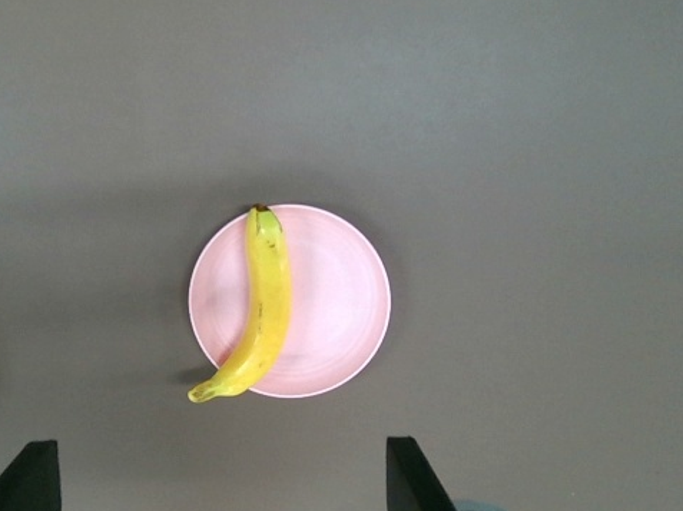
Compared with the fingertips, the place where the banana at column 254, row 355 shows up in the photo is higher.
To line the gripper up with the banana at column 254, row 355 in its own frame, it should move 0.9 cm to the right and 8.5 cm down.
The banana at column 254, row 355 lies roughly 36.5 cm from the fingertips.
